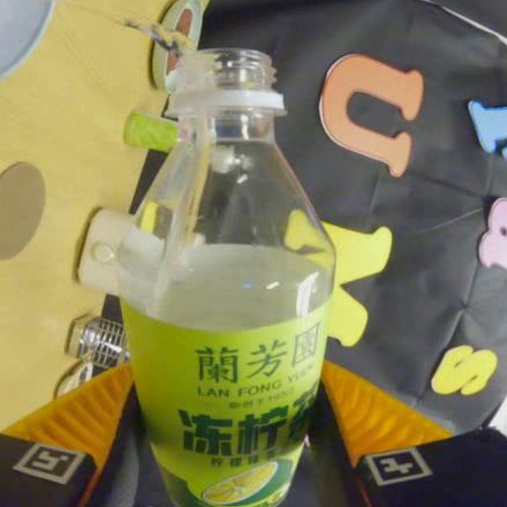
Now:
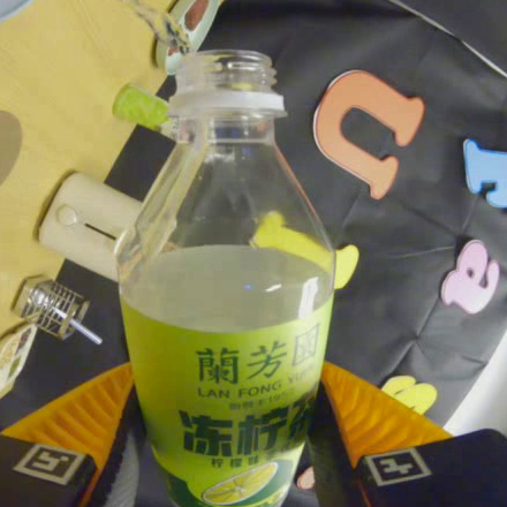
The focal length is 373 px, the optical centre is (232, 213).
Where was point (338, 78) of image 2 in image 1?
[334, 65]
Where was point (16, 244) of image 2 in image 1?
[59, 290]
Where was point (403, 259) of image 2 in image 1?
[436, 231]
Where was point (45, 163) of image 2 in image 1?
[71, 205]
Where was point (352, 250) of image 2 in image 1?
[383, 232]
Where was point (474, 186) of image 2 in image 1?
[488, 145]
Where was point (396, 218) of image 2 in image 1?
[421, 191]
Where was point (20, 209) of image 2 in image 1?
[56, 255]
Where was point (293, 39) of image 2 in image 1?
[282, 35]
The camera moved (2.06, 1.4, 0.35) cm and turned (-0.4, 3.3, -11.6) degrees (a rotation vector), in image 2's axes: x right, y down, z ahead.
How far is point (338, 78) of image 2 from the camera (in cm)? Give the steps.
In image 1: (334, 65)
Lens distortion: too large to triangulate
Depth by eye ≈ 82.6 cm
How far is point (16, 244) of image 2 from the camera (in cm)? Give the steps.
In image 1: (59, 290)
Lens distortion: too large to triangulate
Depth by eye ≈ 54.2 cm
